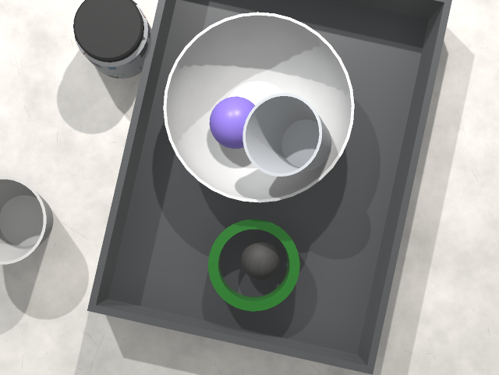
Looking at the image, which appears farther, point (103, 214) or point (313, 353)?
point (103, 214)

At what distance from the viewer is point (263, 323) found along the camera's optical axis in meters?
0.88

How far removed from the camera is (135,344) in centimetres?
88.2

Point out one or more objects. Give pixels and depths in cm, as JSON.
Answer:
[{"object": "cup", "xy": [285, 136], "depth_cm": 85.5}]

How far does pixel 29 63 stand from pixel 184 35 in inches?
7.06

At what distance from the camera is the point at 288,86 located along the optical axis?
88.7cm

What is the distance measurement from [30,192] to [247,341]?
28.6 cm

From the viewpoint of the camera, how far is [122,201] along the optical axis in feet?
2.74

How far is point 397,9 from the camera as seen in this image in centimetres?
88.5

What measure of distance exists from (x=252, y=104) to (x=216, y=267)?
17.9cm

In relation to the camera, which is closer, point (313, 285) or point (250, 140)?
point (250, 140)

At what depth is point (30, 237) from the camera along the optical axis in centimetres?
88.3

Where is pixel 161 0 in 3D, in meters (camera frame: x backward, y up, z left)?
(-0.824, 0.195, 0.092)

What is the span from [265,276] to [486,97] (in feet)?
1.06

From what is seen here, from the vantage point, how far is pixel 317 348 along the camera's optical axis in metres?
0.85

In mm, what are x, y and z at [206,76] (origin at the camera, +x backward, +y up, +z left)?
(-872, 122, 48)

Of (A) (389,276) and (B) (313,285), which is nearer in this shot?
(A) (389,276)

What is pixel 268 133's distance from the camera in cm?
82.9
